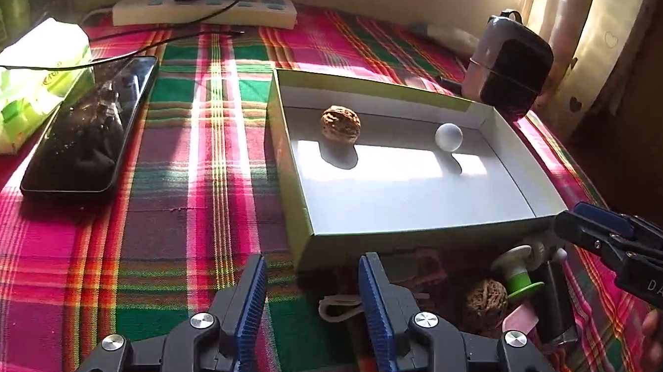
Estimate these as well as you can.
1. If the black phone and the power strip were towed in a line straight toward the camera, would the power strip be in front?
No.
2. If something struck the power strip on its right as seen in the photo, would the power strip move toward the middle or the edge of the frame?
The edge.
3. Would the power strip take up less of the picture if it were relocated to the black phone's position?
No.
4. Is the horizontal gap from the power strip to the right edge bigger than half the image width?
Yes.
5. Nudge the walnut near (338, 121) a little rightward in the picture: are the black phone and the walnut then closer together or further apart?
Further apart.
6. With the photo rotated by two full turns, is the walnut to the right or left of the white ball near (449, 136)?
Left.
